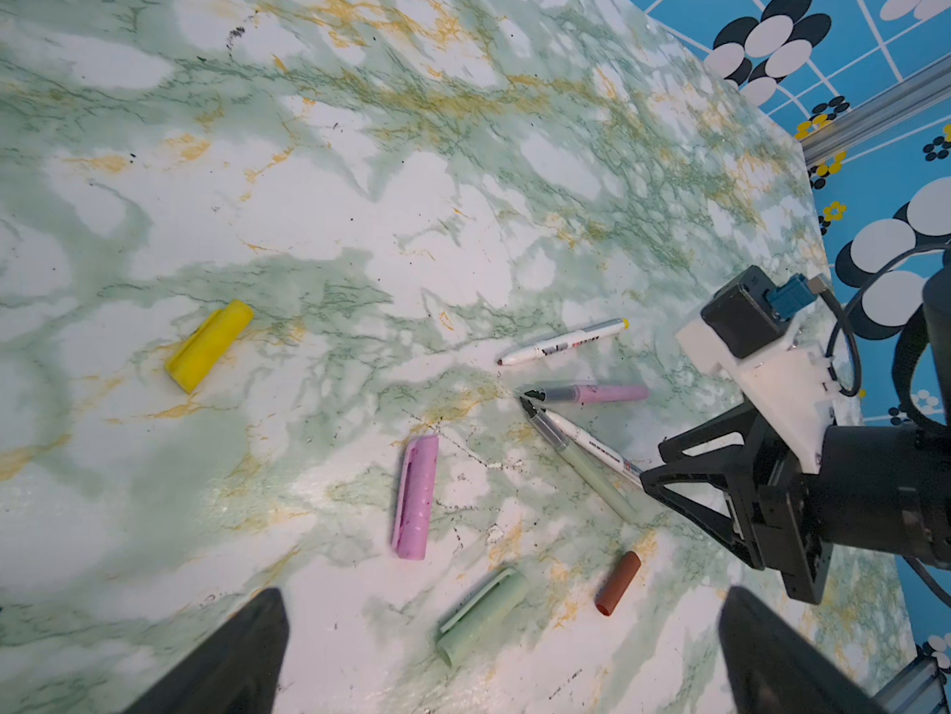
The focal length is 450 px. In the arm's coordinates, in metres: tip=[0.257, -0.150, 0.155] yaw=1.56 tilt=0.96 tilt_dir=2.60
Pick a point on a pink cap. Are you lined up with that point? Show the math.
Pink cap: pixel (414, 497)
Spot straight below the gripper: (313, 560)
Offset right in the image ≈ 0.043 m
Offset up in the image ≈ 0.025 m
Image right, in the arm's axes = (cos(yaw), sin(yaw)) = (cos(1.56), sin(1.56)) = (0.011, 1.000)
Image up, in the arm's axes = (-sin(yaw), cos(yaw)) = (-1.000, 0.011)
Move = offset right × image right + offset up × image up = 0.043 × (0.011, 1.000) + 0.025 × (-1.000, 0.011) = (-0.025, 0.043) m
Goal = tip + move = (0.257, -0.150) + (-0.025, 0.043) = (0.232, -0.107) m
Distance to move = √((-0.025)² + 0.043²) = 0.050 m
Lined up (within 0.02 m)? 0.050 ≥ 0.02, so no
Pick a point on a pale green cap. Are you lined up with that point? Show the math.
Pale green cap: pixel (482, 615)
Spot straight below the gripper: (313, 560)
Offset right in the image ≈ 0.085 m
Offset up in the image ≈ -0.028 m
Image right, in the arm's axes = (cos(yaw), sin(yaw)) = (cos(1.56), sin(1.56)) = (0.011, 1.000)
Image up, in the arm's axes = (-sin(yaw), cos(yaw)) = (-1.000, 0.011)
Move = offset right × image right + offset up × image up = 0.085 × (0.011, 1.000) + (-0.028) × (-1.000, 0.011) = (0.029, 0.085) m
Goal = tip + move = (0.257, -0.150) + (0.029, 0.085) = (0.286, -0.065) m
Distance to move = √(0.029² + 0.085²) = 0.090 m
Lined up (within 0.02 m)? 0.090 ≥ 0.02, so no
